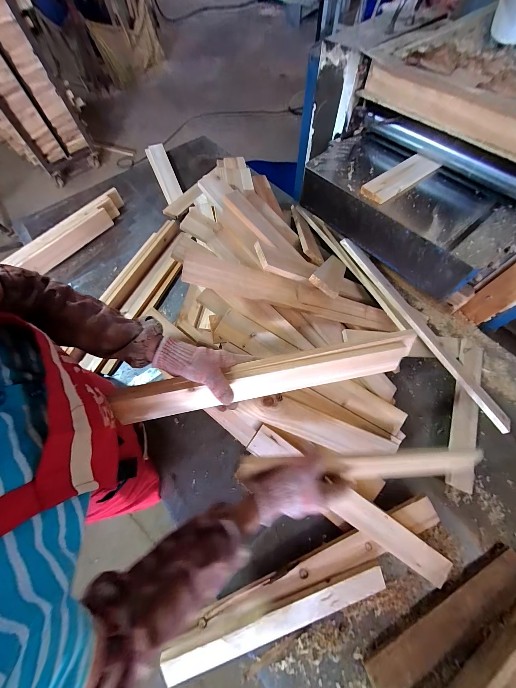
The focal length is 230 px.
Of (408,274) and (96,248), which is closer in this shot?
(408,274)

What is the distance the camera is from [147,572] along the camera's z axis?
0.288 meters

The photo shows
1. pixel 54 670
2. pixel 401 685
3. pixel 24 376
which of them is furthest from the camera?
pixel 401 685

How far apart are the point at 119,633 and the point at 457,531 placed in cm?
67.5

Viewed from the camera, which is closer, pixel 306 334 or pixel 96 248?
pixel 306 334

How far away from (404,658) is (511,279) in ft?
2.784

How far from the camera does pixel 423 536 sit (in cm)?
52.1

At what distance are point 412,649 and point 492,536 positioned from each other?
0.943 feet

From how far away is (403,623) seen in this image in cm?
47.4

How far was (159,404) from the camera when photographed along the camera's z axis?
0.371m

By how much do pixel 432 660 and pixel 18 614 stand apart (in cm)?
69.9

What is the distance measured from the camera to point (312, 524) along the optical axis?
54.1cm

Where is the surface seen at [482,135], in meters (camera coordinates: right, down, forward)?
(0.484, -0.449, 0.506)

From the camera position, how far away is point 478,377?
2.183 ft

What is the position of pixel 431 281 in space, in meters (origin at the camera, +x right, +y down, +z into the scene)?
(0.433, -0.156, 0.585)

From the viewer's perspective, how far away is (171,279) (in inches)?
32.90

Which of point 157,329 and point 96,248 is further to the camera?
point 96,248

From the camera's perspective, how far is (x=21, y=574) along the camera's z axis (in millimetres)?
163

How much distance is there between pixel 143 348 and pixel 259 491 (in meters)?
0.276

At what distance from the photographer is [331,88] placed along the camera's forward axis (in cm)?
63.7

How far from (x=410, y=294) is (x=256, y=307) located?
1.901 feet

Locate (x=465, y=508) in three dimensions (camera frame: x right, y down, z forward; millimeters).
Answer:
(484, 384, 547)

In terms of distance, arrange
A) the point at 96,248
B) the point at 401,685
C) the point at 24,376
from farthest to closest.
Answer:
the point at 96,248
the point at 401,685
the point at 24,376
